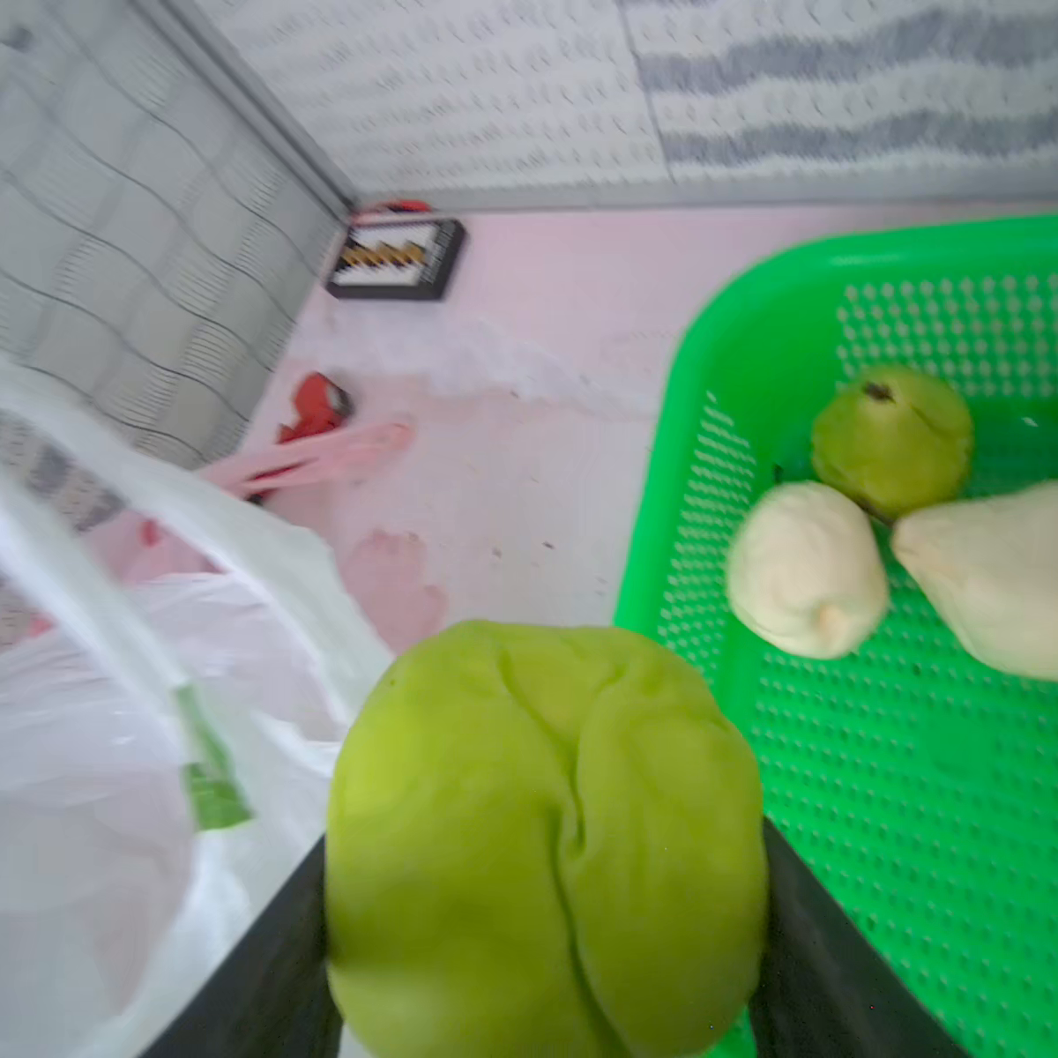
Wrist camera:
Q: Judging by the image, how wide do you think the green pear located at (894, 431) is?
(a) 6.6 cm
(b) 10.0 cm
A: (a)
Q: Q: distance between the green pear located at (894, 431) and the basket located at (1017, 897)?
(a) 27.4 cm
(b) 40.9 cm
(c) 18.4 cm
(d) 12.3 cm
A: (c)
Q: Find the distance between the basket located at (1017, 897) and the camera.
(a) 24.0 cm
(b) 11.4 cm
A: (a)
